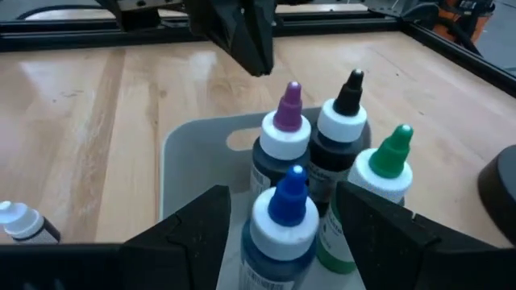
**Slicing the image top to bottom at a point between the purple-tipped bottle at x=280, y=151 and the green-tipped bottle at x=380, y=171, would the green-tipped bottle at x=380, y=171 be in the right or left half?**
right

**Suppose the frame were flipped horizontally; would the green-tipped bottle at x=380, y=171 then be leftward of the purple-tipped bottle at x=280, y=151?**
yes

